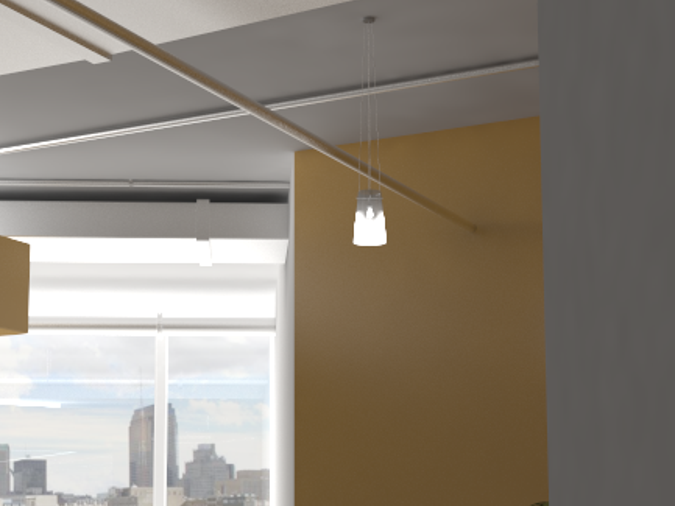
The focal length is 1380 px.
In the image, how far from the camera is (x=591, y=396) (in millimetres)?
1433

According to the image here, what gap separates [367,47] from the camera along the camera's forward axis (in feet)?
26.2

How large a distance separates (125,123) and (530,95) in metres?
2.70

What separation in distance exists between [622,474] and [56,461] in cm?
1672

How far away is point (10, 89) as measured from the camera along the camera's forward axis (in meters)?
8.65

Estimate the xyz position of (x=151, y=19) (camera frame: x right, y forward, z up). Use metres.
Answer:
(-0.83, 6.23, 1.04)

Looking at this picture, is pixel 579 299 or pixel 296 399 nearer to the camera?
pixel 579 299

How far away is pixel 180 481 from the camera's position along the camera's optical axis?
57.3 ft

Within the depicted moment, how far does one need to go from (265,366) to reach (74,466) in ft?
9.07

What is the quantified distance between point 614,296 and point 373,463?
8108 mm

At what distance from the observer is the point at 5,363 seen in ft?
57.8

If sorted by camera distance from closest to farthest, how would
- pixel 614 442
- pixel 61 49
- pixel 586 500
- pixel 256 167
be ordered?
pixel 614 442 < pixel 586 500 < pixel 61 49 < pixel 256 167

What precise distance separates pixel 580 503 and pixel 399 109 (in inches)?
305

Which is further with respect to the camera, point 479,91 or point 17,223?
point 17,223

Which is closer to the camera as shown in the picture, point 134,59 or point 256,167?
point 134,59

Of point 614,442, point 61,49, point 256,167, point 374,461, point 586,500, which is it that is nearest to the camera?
point 614,442

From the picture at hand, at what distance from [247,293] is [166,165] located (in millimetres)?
5469

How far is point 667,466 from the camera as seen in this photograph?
1.17m

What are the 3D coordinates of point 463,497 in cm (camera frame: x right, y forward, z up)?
(83, 901, -161)

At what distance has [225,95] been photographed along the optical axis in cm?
646

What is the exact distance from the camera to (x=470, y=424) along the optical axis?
908cm

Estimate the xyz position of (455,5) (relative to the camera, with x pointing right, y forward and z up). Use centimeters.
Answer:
(62, 739, 129)

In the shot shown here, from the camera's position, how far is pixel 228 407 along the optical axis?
17692mm
